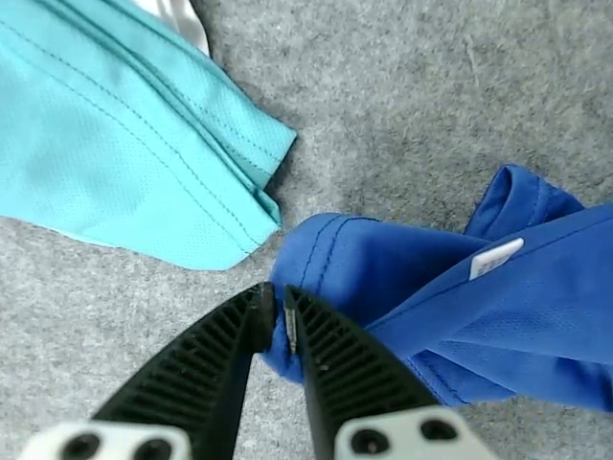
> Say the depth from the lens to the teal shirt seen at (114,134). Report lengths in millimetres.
148 mm
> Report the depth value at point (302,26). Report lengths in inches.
6.2 in
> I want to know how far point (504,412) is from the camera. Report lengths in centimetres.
22.2 cm
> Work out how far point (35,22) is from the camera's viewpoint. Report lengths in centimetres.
12.5 cm
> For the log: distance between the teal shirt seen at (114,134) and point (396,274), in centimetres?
10.6 cm
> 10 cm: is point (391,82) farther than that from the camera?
yes
